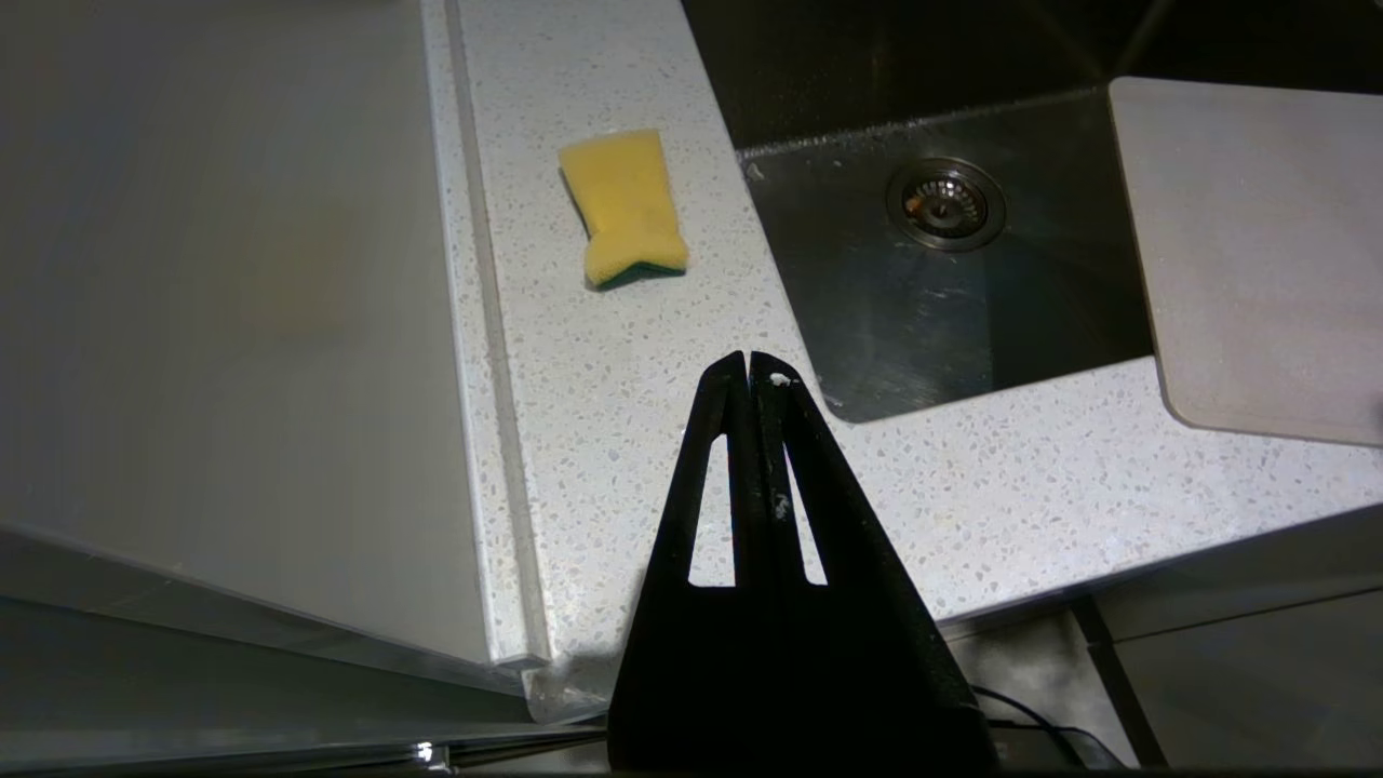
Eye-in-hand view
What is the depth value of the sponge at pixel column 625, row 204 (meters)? The sponge at pixel column 625, row 204 sits about 0.387 m away.
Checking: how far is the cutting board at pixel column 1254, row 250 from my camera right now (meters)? Roughly 0.399 m.
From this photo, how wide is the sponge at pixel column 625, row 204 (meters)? The sponge at pixel column 625, row 204: about 0.051 m.
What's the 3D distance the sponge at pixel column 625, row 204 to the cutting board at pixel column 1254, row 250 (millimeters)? 363 mm or so.
